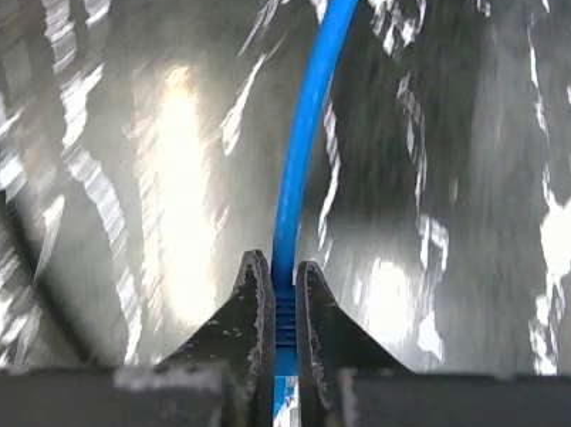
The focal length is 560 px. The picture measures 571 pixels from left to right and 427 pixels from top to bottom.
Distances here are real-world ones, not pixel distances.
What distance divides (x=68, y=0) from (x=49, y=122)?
3.7 centimetres

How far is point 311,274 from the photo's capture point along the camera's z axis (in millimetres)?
128

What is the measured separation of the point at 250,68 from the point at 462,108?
59 mm

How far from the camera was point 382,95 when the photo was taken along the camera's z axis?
15.0 centimetres

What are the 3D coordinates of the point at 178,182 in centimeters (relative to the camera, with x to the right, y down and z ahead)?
(-3.2, -1.0, 17.0)

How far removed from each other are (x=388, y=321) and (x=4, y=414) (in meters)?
0.153

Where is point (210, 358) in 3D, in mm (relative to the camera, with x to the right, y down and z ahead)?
(-11, 21, 82)

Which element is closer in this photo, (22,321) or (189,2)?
(189,2)

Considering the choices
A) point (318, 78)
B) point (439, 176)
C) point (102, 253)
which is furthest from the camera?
point (102, 253)

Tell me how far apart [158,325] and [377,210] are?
3.33 inches

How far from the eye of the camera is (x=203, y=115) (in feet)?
0.526

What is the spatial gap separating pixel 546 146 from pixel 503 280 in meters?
0.042

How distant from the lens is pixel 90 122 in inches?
6.57

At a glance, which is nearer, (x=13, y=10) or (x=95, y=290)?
(x=13, y=10)

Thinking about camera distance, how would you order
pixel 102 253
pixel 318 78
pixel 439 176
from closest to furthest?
pixel 318 78 < pixel 439 176 < pixel 102 253

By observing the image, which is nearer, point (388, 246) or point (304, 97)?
point (304, 97)

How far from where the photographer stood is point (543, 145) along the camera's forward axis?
148mm

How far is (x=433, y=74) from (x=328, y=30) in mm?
35

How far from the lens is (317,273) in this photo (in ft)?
0.426

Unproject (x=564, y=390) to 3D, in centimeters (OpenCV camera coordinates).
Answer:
(1.7, 1.1, 3.3)

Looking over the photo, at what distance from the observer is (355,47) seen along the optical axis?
14.7 centimetres

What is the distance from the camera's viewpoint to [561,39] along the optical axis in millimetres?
138

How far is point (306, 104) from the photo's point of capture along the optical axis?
13.2cm
